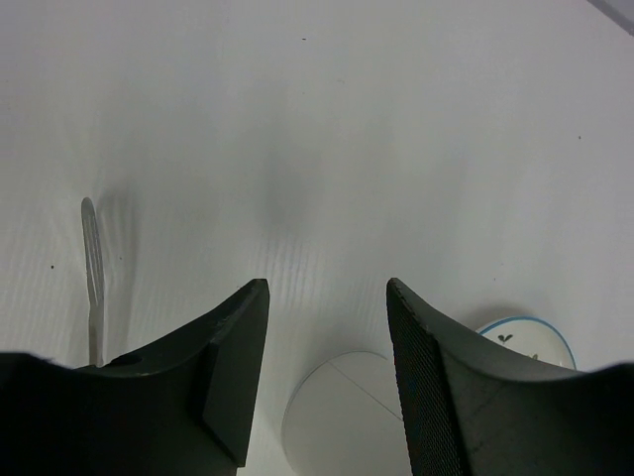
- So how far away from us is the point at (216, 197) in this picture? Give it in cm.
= 23.5
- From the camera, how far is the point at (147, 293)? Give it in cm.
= 22.2
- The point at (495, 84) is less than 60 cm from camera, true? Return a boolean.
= true
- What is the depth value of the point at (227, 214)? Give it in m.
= 0.239
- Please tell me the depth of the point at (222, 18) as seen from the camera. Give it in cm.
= 22.8
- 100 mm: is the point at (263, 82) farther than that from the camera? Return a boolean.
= true
